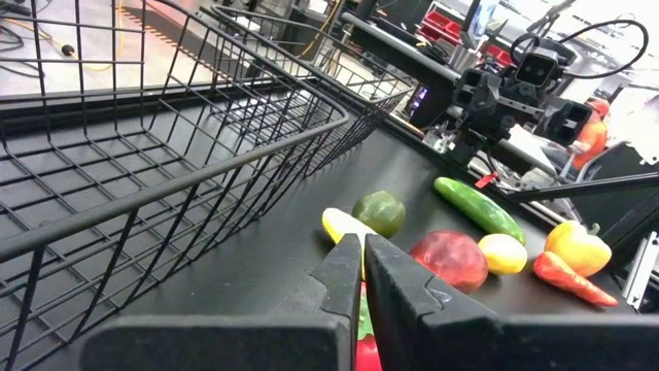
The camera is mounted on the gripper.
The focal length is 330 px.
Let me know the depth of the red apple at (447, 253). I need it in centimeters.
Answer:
31.0 centimeters
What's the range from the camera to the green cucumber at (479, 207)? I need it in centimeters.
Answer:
53.6 centimeters
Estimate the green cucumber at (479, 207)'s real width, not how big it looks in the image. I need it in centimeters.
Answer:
4.4 centimeters
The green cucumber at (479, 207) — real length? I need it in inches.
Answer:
6.4 inches
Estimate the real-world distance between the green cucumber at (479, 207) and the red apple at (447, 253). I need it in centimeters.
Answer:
26.2 centimeters
